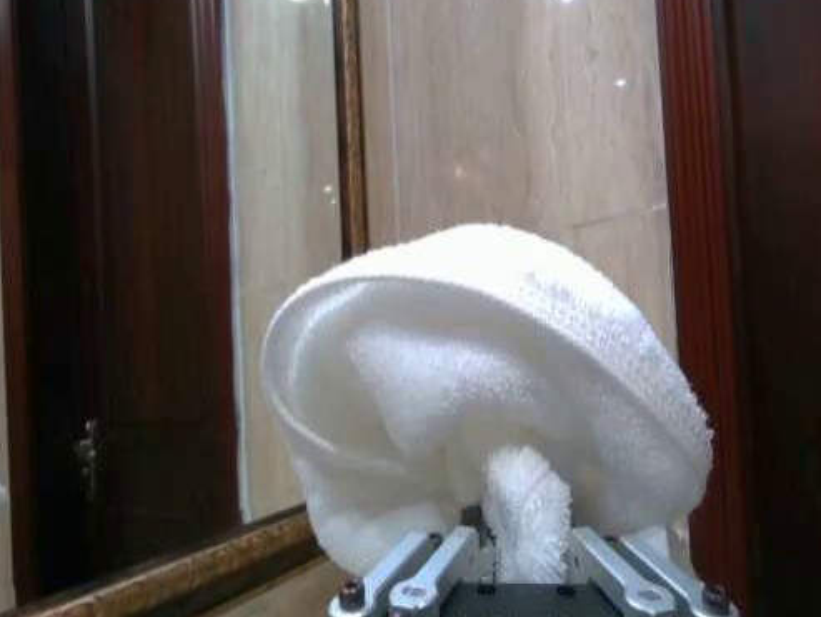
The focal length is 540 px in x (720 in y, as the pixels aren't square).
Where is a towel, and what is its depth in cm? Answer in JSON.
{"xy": [458, 369], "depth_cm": 18.3}
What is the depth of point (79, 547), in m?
1.33
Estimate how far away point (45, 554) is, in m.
1.29
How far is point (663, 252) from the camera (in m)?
0.65
